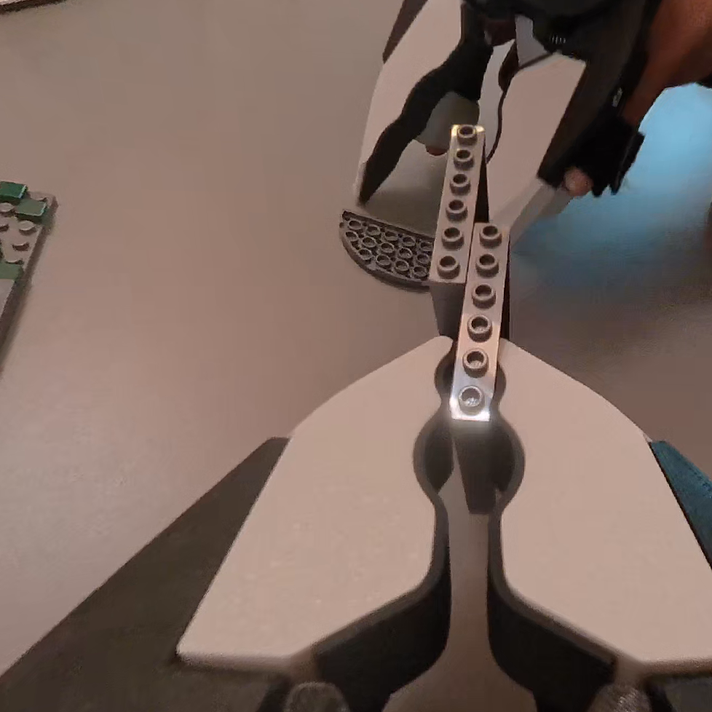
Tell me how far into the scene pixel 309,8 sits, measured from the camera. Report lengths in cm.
38.2 centimetres

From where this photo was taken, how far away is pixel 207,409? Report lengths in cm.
20.9 centimetres

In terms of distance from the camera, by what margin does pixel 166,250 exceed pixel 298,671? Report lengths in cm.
18.6 centimetres

